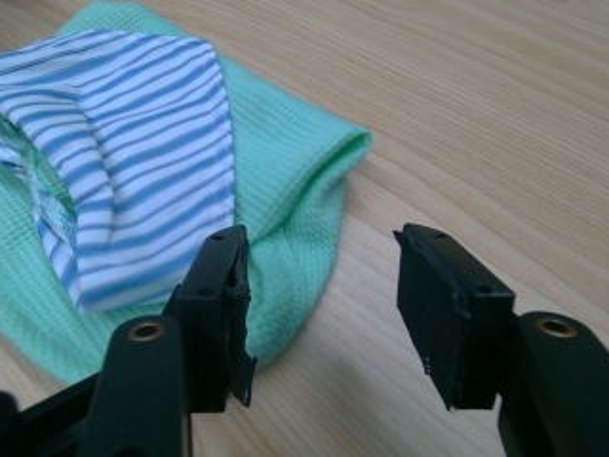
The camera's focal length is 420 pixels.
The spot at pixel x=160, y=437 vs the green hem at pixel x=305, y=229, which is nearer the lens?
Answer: spot at pixel x=160, y=437
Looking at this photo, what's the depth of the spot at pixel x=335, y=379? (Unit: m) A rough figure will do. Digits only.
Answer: 0.13
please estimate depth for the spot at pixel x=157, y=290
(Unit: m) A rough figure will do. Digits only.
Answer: 0.13
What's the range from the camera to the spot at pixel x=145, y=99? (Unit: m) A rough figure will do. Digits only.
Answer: 0.16
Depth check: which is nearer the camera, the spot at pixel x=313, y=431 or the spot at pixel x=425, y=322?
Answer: spot at pixel x=425, y=322
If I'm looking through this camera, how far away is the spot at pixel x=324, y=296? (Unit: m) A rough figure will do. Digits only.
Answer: 0.14
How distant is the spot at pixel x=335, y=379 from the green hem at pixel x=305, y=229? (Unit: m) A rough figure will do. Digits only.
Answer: 0.05
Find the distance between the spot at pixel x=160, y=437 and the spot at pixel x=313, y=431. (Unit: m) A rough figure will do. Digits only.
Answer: 0.09
